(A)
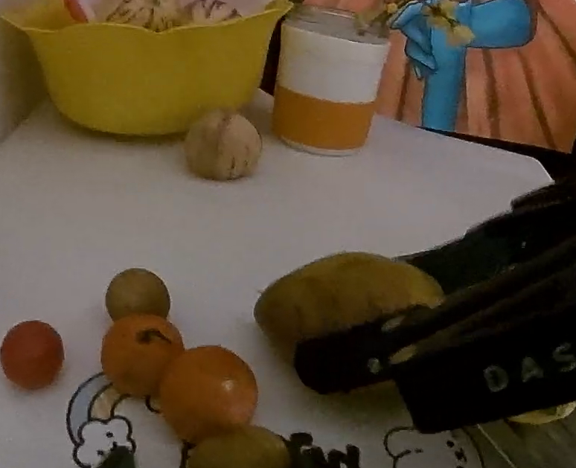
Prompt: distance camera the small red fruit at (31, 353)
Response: 17.0 centimeters.

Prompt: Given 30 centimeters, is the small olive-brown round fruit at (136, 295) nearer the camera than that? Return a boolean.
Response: True

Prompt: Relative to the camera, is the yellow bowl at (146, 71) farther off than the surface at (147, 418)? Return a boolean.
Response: True

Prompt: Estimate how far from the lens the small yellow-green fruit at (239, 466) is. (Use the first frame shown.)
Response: 14.3 centimeters.

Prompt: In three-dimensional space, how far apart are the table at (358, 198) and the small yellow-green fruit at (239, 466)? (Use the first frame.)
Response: 24.2 centimeters.

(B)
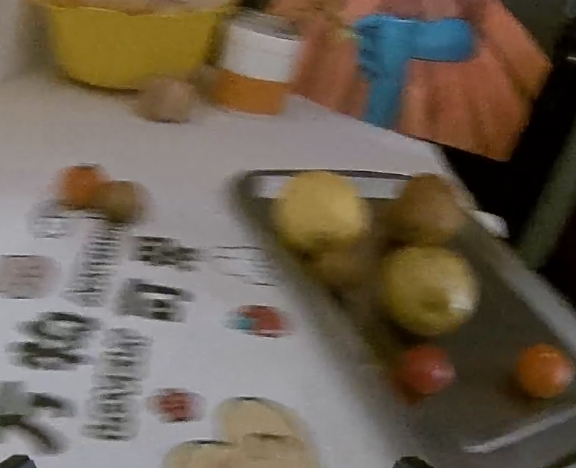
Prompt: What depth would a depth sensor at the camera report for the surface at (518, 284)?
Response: 39.1 centimeters.

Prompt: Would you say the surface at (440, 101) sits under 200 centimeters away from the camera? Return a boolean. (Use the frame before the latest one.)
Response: True

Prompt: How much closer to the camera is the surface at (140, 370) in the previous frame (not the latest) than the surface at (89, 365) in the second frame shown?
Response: 5.0 centimeters.

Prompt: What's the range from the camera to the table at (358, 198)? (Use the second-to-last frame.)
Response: 36.1 centimeters.

